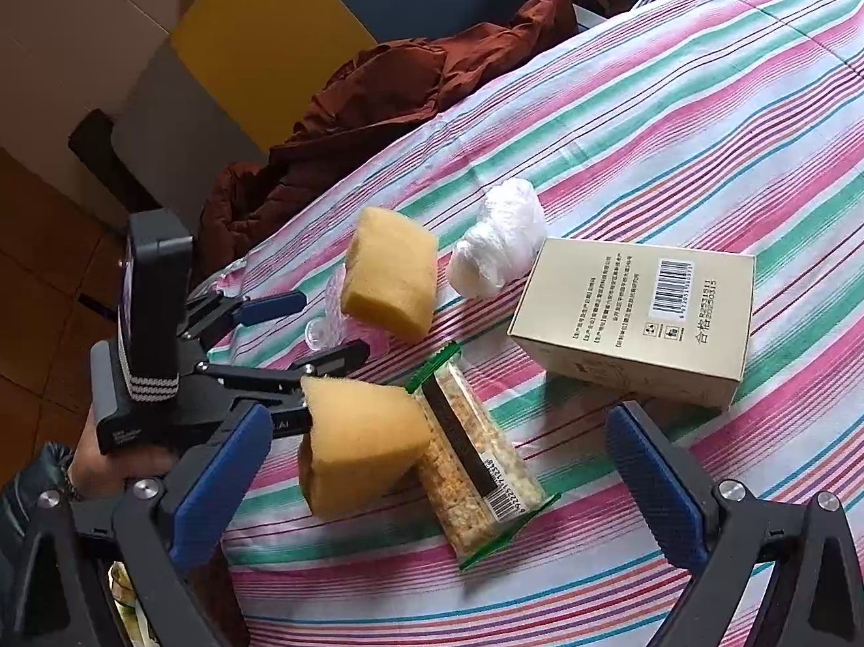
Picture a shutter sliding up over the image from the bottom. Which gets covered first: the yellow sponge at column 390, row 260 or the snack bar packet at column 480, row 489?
the snack bar packet
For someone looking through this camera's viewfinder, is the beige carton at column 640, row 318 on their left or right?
right
